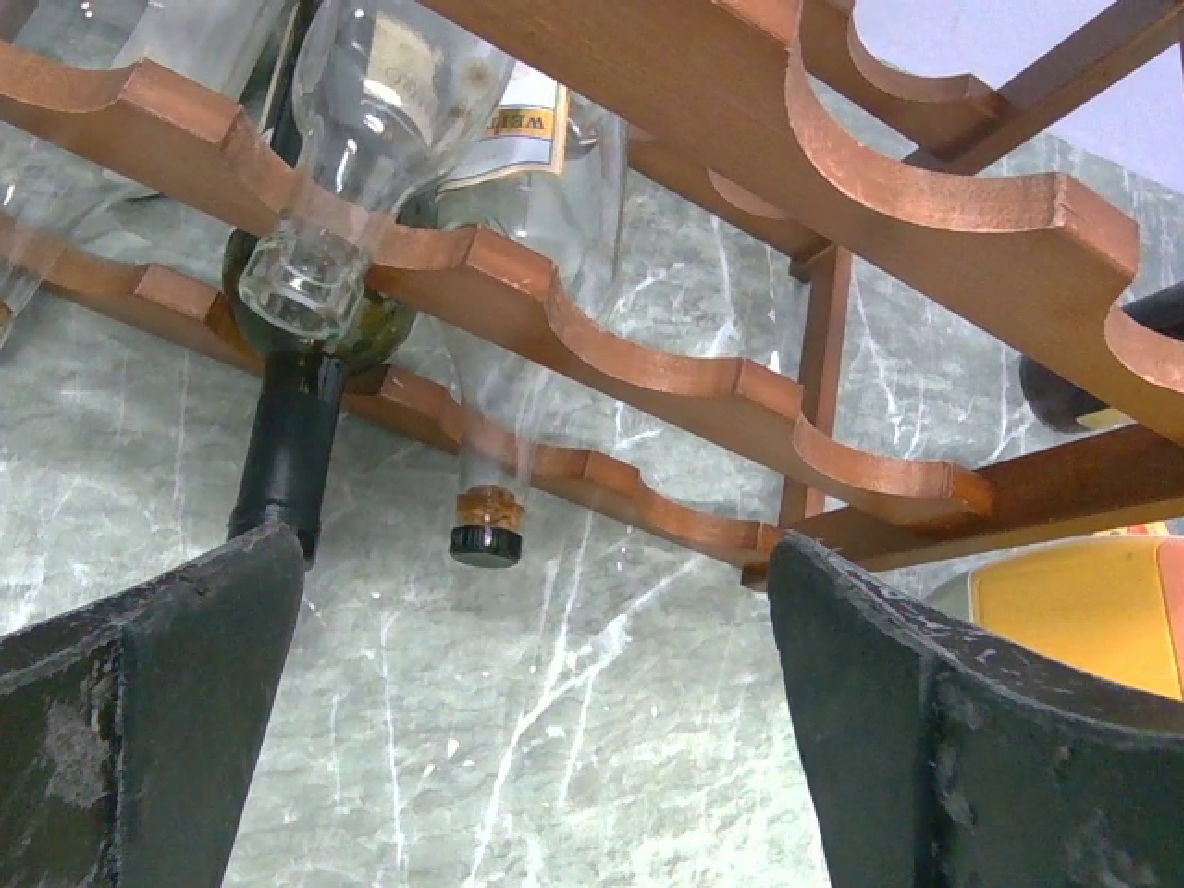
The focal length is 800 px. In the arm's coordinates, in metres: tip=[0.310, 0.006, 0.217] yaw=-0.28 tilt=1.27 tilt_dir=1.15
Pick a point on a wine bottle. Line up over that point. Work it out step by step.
Wine bottle: at (531, 185)
Where the gripper would land: (338, 647)
Gap right in the image: about 0.045 m
Gap up in the image: about 0.184 m
Image right, in the arm's axes = (cos(yaw), sin(yaw)) = (cos(-0.28), sin(-0.28)) = (0.961, -0.276)
Image up, in the arm's axes = (-sin(yaw), cos(yaw)) = (0.276, 0.961)
Move = gap right * image right + gap up * image up = 0.045 * (0.961, -0.276) + 0.184 * (0.276, 0.961) = (0.094, 0.164) m
Target = tip + move = (0.310, 0.006) + (0.094, 0.164) = (0.404, 0.170) m
Distance to move = sqrt(0.094^2 + 0.164^2) = 0.189 m
Lined up already (within 0.02 m)? 0.189 >= 0.02, so no
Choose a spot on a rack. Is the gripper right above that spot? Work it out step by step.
Rack: at (1011, 248)
Where the gripper would land: (338, 647)
Gap right in the image: about 0.090 m
Gap up in the image: about 0.064 m
Image right, in the arm's axes = (cos(yaw), sin(yaw)) = (cos(-0.28), sin(-0.28)) = (0.961, -0.276)
Image up, in the arm's axes = (-sin(yaw), cos(yaw)) = (0.276, 0.961)
Move = gap right * image right + gap up * image up = 0.090 * (0.961, -0.276) + 0.064 * (0.276, 0.961) = (0.104, 0.037) m
Target = tip + move = (0.310, 0.006) + (0.104, 0.037) = (0.414, 0.043) m
Distance to move = sqrt(0.104^2 + 0.037^2) = 0.110 m
Lined up (within 0.02 m)? 0.110 >= 0.02, so no
